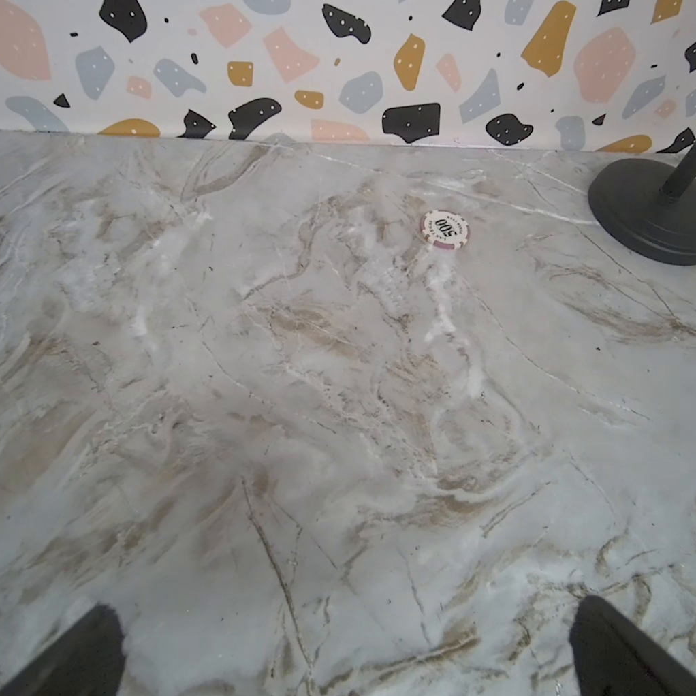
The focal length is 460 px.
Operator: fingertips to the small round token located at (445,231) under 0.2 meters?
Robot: no
